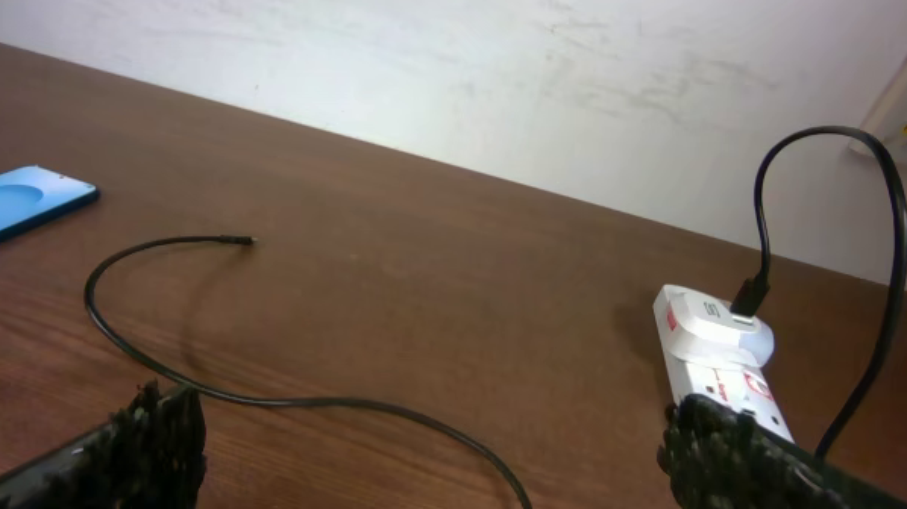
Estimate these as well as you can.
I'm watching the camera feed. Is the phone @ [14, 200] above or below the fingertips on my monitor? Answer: above
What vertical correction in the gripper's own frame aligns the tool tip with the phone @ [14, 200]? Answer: 6.1 centimeters down
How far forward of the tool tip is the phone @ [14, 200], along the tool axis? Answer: 27.9 centimeters
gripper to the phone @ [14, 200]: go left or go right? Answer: left
